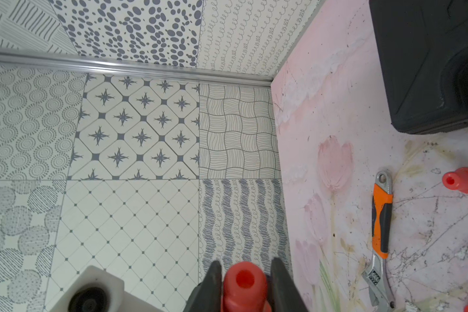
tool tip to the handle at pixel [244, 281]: 0.009 meters
